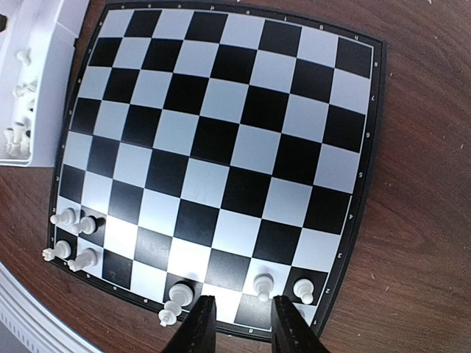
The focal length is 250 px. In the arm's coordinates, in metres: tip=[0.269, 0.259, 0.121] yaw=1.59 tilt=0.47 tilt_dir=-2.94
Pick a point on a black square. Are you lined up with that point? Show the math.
Black square: at (266, 104)
Spot straight below the gripper: (253, 252)
Offset right in the picture ≈ 0.012 m
Offset up in the picture ≈ 0.111 m
Picture right, in the arm's axes = (cos(yaw), sin(yaw)) = (cos(1.59), sin(1.59)) = (-0.019, 1.000)
Picture up, in the arm's axes = (-sin(yaw), cos(yaw)) = (-1.000, -0.019)
Move = offset right * picture right + offset up * picture up = 0.012 * (-0.019, 1.000) + 0.111 * (-1.000, -0.019) = (-0.111, 0.010) m
New position = tip + move = (0.269, 0.259) + (-0.111, 0.010) = (0.158, 0.269) m
Distance to move = sqrt((-0.111)^2 + 0.010^2) = 0.111 m
Lined up (within 0.02 m)? 0.111 >= 0.02, so no
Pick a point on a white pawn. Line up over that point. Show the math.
White pawn: at (61, 250)
Spot straight below the gripper: (253, 252)
Offset right in the picture ≈ -0.178 m
Offset up in the picture ≈ -0.010 m
Picture right, in the arm's axes = (cos(yaw), sin(yaw)) = (cos(1.59), sin(1.59)) = (-0.019, 1.000)
Picture up, in the arm's axes = (-sin(yaw), cos(yaw)) = (-1.000, -0.019)
Move = offset right * picture right + offset up * picture up = -0.178 * (-0.019, 1.000) + (-0.010) * (-1.000, -0.019) = (0.013, -0.178) m
New position = tip + move = (0.269, 0.259) + (0.013, -0.178) = (0.282, 0.081) m
Distance to move = sqrt(0.013^2 + (-0.178)^2) = 0.178 m
Lined up before moving (within 0.02 m)? 0.178 >= 0.02, so no
